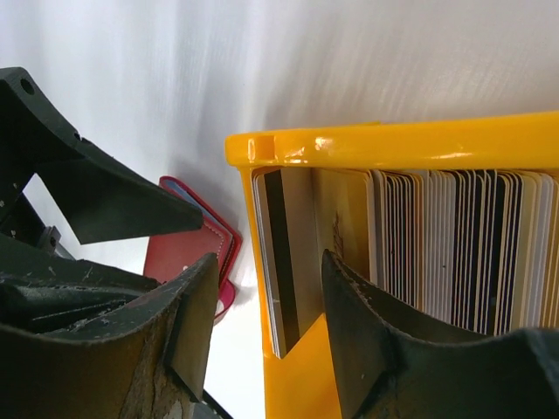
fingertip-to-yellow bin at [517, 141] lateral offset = right by 5.1 centimeters
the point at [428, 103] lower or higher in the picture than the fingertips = higher
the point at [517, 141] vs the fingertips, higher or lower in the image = higher
